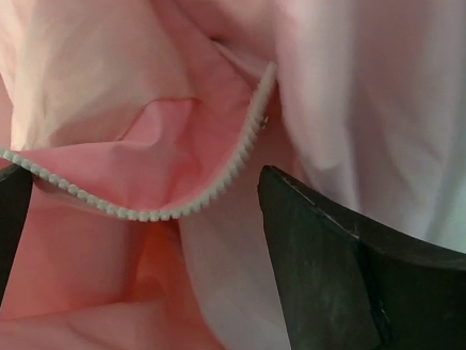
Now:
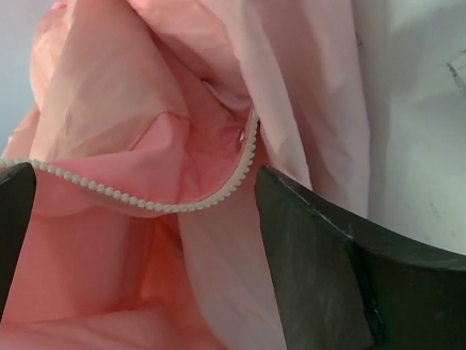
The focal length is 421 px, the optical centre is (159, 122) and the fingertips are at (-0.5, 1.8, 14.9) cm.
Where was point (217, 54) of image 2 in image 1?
[244, 6]
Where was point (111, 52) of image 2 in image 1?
[92, 14]
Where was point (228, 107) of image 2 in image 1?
[246, 72]
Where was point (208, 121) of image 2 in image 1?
[218, 93]
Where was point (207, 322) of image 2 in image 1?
[208, 326]
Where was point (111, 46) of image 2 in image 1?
[92, 5]
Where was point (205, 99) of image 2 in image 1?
[214, 66]
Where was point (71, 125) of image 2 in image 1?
[49, 106]
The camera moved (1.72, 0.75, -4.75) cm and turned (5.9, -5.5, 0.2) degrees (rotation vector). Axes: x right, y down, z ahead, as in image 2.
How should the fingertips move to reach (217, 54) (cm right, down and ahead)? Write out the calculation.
Match in image 1: (244, 6)
Lens distortion: small
With the camera's turn undone = (244, 6) rotated by (-5.9, 5.5, -0.2) degrees = (284, 49)
Parallax in x = 284 - 217 = 67 px
Pixels from centre = 284 - 159 = 125 px
Depth = (focal length * move right - pixels from centre * move ahead) / parallax = (421 * 1.72 - 125 * (-4.75)) / 67 = (724.12 - (-593.75)) / 67 = 1317.87 / 67 = 19.7 cm
Right of the camera = (x - centre x) * depth / focal length = (217 - 159) * 19.7 / 421 = 2.7 cm
Down from the camera = (y - centre y) * depth / focal length = (54 - 122) * 19.7 / 421 = -3.2 cm
From the fingertips = (right, down, depth) - fingertips = (2.7, -3.2, 19.7) - (-0.5, 1.8, 14.9) = (3.2, -5.0, 4.8) cm
If I closed now, would that point be between the fingertips? no
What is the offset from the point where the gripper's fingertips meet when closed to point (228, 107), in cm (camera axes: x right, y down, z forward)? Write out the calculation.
Match in image 1: (246, 72)
Lens distortion: small
With the camera's turn undone = (246, 72) rotated by (-5.9, 5.5, -0.2) degrees = (288, 115)
Parallax in x = 288 - 228 = 60 px
Pixels from centre = 288 - 159 = 129 px
Depth = (focal length * move right - pixels from centre * move ahead) / parallax = (421 * 1.72 - 129 * (-4.75)) / 60 = (724.12 - (-612.75)) / 60 = 1336.87 / 60 = 22.3 cm
Right of the camera = (x - centre x) * depth / focal length = (228 - 159) * 22.3 / 421 = 3.7 cm
Down from the camera = (y - centre y) * depth / focal length = (107 - 122) * 22.3 / 421 = -0.8 cm
From the fingertips = (right, down, depth) - fingertips = (3.7, -0.8, 22.3) - (-0.5, 1.8, 14.9) = (4.2, -2.6, 7.4) cm
If I closed now, would that point be between the fingertips? no
